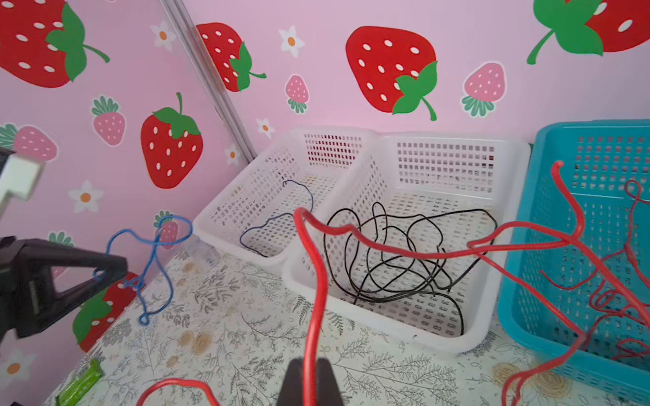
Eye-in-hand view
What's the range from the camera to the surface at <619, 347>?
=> It's roughly 37.6 centimeters from the lens.
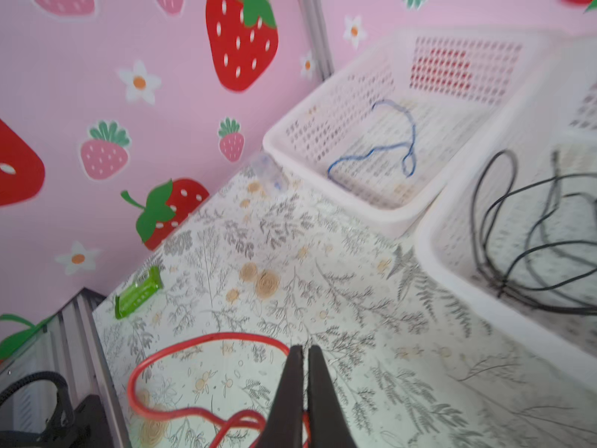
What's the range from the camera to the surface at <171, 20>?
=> It's roughly 42.0 centimeters from the lens.
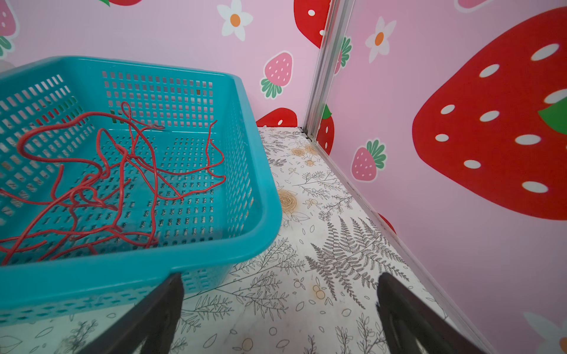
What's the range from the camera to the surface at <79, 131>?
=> It's roughly 28.0 centimeters from the lens.
